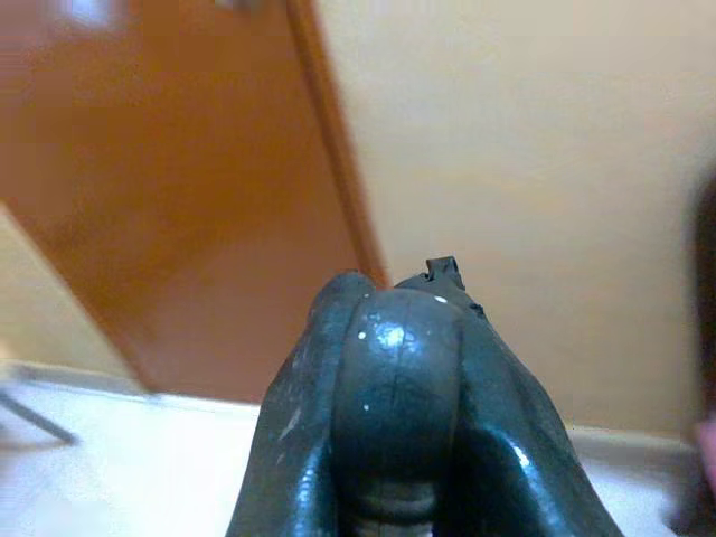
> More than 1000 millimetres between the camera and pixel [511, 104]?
no
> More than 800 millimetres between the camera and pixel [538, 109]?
no
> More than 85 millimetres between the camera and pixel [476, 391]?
no
